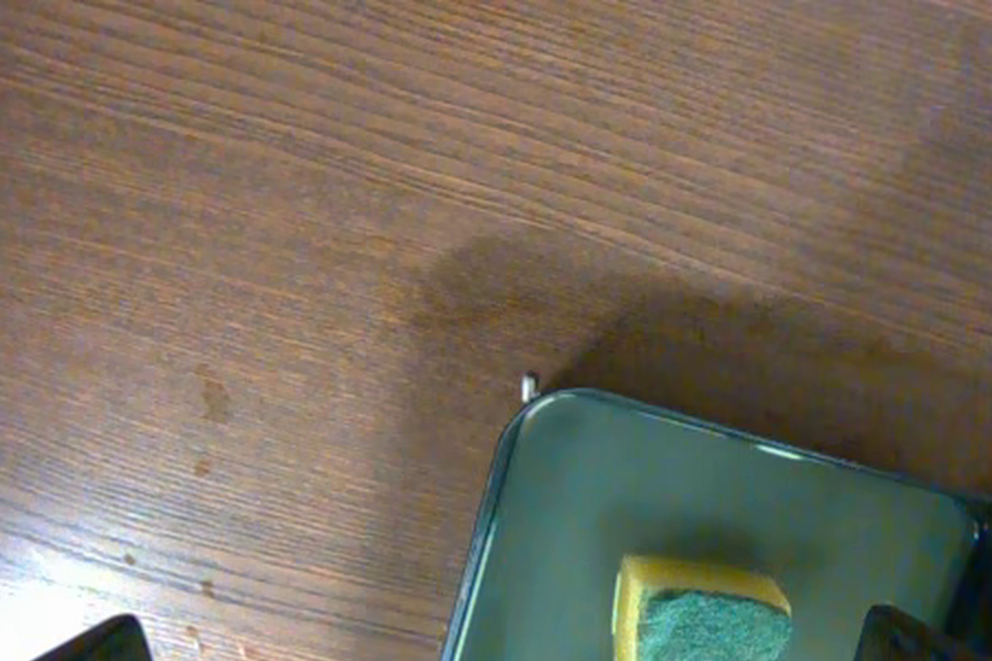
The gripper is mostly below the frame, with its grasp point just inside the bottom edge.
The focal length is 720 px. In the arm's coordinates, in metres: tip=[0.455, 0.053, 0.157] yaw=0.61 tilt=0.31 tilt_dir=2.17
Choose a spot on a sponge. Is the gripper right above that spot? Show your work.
Sponge: pixel (699, 629)
Going straight down, the gripper lands at: (504, 430)
Offset right in the image ≈ 0.067 m
Offset up in the image ≈ -0.064 m
Image right, in the arm's axes = (cos(yaw), sin(yaw)) = (cos(0.61), sin(0.61)) = (0.820, 0.573)
Image up, in the arm's axes = (-sin(yaw), cos(yaw)) = (-0.573, 0.820)
Move = offset right × image right + offset up × image up = 0.067 × (0.820, 0.573) + (-0.064) × (-0.573, 0.820) = (0.092, -0.014) m
Target = tip + move = (0.455, 0.053) + (0.092, -0.014) = (0.547, 0.039) m
Distance to move = √(0.092² + (-0.014)²) = 0.093 m
Lined up (within 0.02 m)? 0.093 ≥ 0.02, so no
